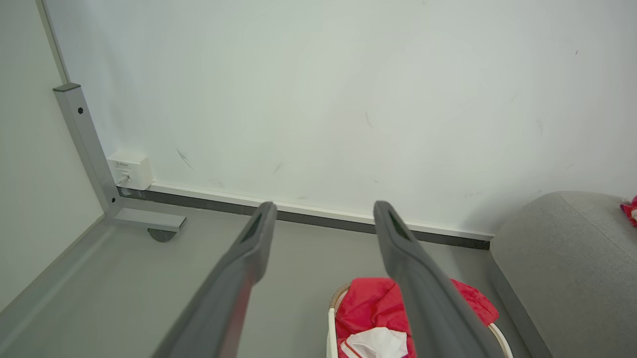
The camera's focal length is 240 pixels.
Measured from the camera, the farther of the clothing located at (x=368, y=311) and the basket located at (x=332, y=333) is the clothing.
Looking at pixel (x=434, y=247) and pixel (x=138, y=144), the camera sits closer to pixel (x=138, y=144).
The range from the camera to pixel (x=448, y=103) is 57.1 cm.
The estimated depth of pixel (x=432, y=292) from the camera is 6.4 cm.
